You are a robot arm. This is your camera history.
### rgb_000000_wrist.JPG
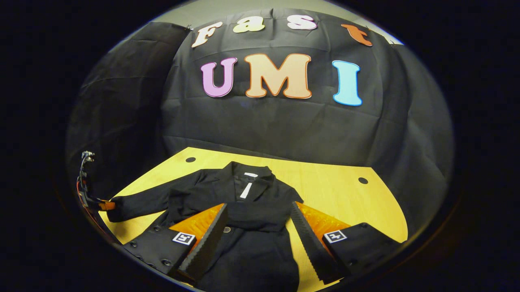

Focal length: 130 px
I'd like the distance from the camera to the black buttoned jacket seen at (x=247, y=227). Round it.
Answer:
Around 29 centimetres.
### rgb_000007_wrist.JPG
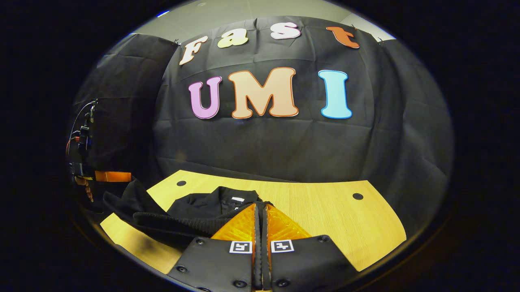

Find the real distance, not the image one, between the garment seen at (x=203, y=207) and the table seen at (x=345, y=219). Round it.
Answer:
Around 51 centimetres.
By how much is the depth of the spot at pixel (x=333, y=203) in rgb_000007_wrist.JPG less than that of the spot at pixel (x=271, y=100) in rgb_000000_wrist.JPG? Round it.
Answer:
24 centimetres.
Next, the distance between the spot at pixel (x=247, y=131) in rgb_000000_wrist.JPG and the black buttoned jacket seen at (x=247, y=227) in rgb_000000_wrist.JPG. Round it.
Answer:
Around 64 centimetres.
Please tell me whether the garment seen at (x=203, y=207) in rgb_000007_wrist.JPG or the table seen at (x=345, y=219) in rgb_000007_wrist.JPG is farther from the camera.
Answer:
The garment.
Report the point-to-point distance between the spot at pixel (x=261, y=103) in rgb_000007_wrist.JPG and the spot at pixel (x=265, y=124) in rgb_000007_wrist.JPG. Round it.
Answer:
Around 13 centimetres.
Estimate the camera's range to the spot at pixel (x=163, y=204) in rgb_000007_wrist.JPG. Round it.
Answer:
Around 42 centimetres.
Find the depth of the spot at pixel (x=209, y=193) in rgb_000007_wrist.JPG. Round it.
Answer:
Around 54 centimetres.
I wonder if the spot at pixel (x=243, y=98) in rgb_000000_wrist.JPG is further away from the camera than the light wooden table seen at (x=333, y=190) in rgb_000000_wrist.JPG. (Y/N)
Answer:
Y.
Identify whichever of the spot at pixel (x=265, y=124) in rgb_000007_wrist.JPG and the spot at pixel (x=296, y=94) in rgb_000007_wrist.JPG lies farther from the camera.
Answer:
The spot at pixel (x=265, y=124) in rgb_000007_wrist.JPG.
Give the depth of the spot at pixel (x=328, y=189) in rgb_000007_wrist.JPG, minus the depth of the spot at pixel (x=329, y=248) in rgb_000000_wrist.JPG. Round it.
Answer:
47 centimetres.
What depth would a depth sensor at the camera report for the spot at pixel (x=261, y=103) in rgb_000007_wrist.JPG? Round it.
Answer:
Around 64 centimetres.
